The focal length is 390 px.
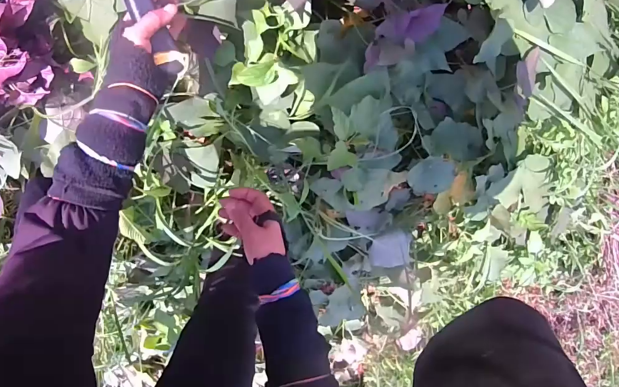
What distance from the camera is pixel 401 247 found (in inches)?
29.56

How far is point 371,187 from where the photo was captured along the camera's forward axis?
71.4cm

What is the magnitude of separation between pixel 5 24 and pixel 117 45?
22.3 centimetres

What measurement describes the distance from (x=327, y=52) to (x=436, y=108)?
0.286m

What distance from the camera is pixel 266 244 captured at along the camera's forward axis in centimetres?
43.3

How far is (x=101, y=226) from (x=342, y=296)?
0.695m

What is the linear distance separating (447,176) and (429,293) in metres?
0.410

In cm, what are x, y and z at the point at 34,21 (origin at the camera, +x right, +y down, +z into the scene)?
(-39.8, -26.0, 42.2)

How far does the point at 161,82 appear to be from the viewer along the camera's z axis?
370 millimetres

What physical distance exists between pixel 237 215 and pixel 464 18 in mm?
468

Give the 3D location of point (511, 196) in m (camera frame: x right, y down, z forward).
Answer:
(0.448, 0.011, 0.761)

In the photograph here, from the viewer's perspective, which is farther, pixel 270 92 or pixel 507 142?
pixel 507 142

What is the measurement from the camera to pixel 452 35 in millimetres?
541

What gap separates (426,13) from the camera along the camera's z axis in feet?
1.452

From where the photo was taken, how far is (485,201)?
2.427 feet

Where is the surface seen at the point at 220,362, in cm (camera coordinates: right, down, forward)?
(-12.8, 26.3, 54.4)

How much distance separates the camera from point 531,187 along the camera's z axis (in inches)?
29.58

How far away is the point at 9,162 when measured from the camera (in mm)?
523

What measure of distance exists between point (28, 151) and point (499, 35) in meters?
0.810
